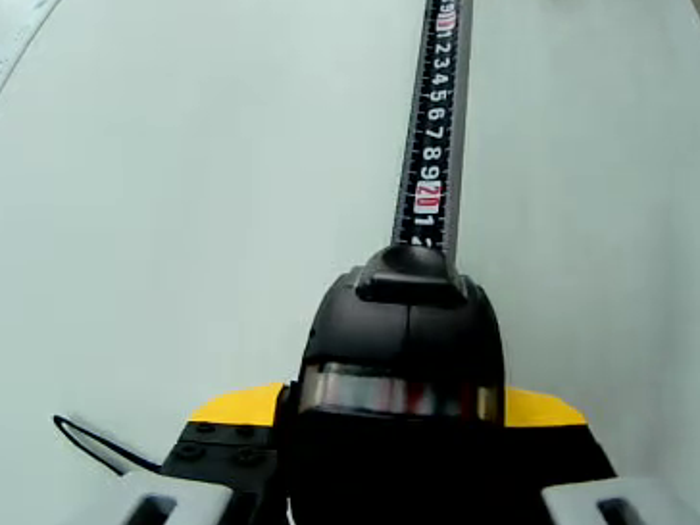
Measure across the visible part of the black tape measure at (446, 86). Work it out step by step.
True span ≈ 2.4 cm
Opposite edges: (416, 83), (466, 89)
Span in the image = √((466 - 416)² + (89 - 83)²) = 50 px
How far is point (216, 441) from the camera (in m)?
0.072
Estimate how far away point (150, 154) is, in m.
0.178
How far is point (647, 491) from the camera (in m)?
0.050
